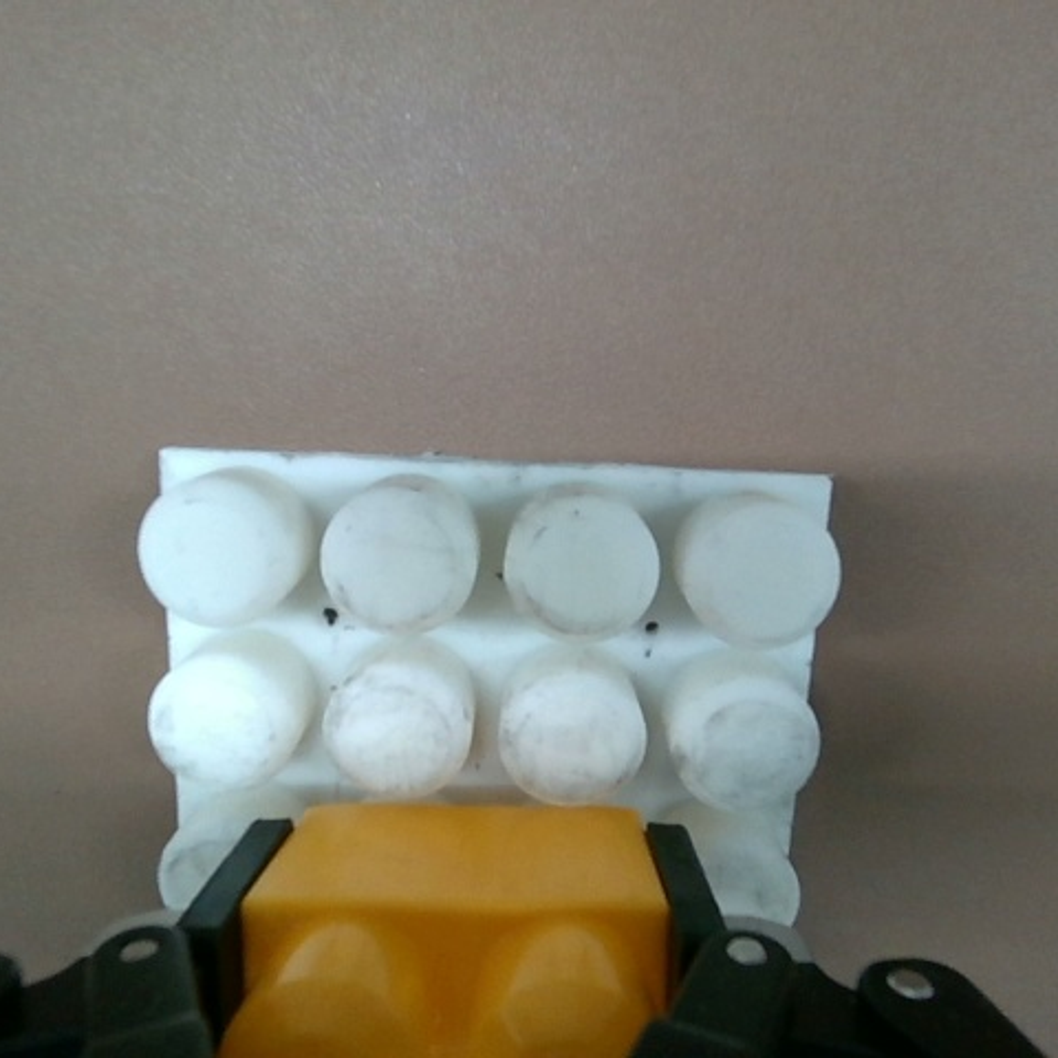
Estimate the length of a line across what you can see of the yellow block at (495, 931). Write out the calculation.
True size ≈ 6.1 cm
Opposite edges: (245, 931), (668, 931)
Apparent size = 668 - 245 = 423 px
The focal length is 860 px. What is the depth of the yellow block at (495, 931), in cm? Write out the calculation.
Depth = focal length * true size / apparent size = 860 * 6.1 / 423 = 12.4 cm
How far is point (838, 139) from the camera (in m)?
0.153
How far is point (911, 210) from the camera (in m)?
0.156
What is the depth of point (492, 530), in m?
0.165
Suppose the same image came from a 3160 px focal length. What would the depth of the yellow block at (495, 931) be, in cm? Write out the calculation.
Depth = focal length * true size / apparent size = 3160 * 6.1 / 423 = 45.6 cm
